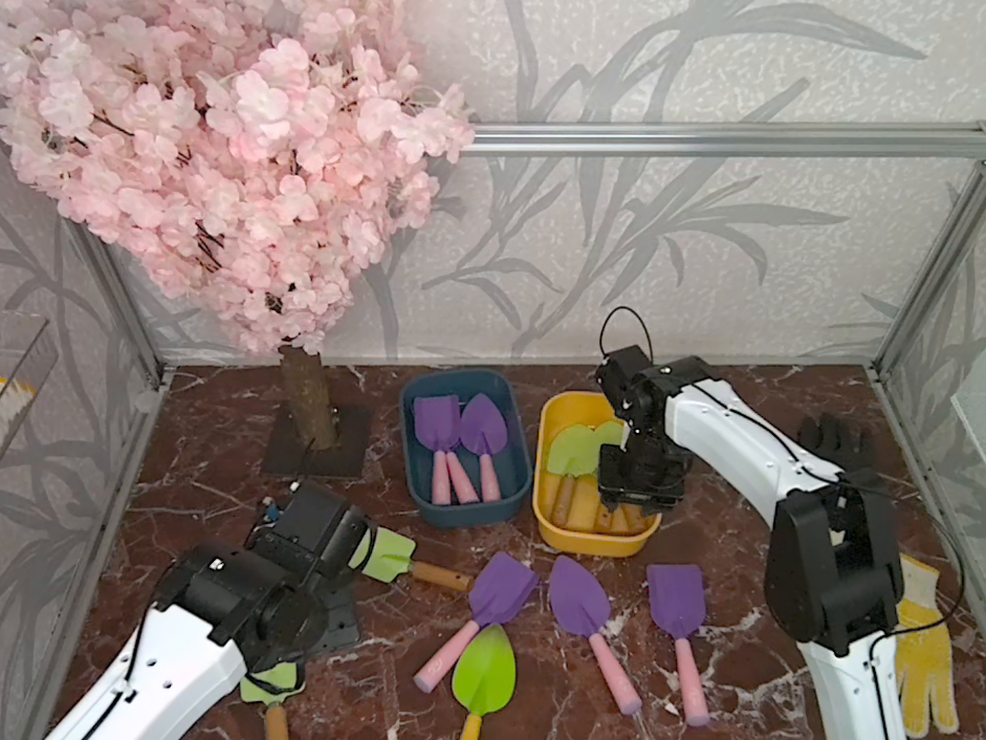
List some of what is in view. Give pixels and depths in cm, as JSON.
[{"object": "purple shovel pink handle", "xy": [436, 419], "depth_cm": 113.4}, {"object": "purple pointed shovel", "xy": [482, 423], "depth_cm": 113.5}, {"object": "purple square shovel", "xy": [444, 442], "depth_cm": 111.6}]
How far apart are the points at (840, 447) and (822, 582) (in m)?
0.564
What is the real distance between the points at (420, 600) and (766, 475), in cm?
48.8
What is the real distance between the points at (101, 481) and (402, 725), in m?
0.601
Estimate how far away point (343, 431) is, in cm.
112.9
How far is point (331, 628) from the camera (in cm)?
68.0
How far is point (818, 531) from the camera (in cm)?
59.9
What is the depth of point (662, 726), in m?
0.871
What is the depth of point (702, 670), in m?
0.911
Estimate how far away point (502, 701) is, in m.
0.885
